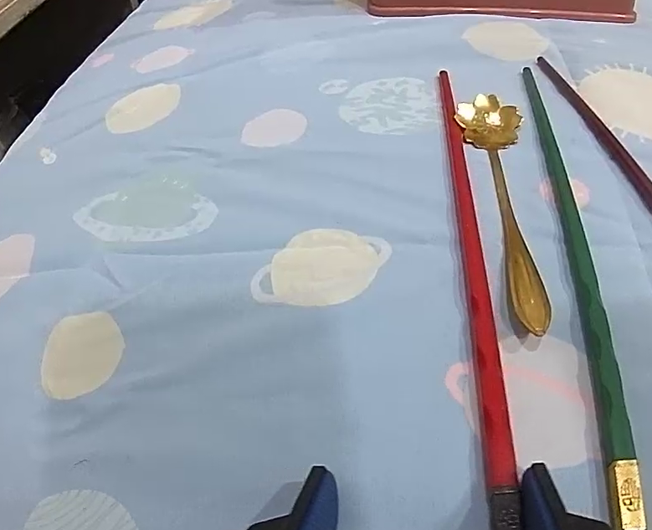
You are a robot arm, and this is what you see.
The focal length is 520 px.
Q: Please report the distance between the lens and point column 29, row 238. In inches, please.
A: I'd estimate 8.3 in.
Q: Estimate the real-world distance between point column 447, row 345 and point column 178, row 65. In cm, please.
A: Somewhere around 24.8 cm.
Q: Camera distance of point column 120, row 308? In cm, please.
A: The depth is 17.3 cm.
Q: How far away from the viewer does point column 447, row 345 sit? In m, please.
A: Depth: 0.144 m.
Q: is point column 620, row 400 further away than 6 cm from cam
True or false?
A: True
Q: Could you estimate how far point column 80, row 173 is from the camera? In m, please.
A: Roughly 0.235 m.
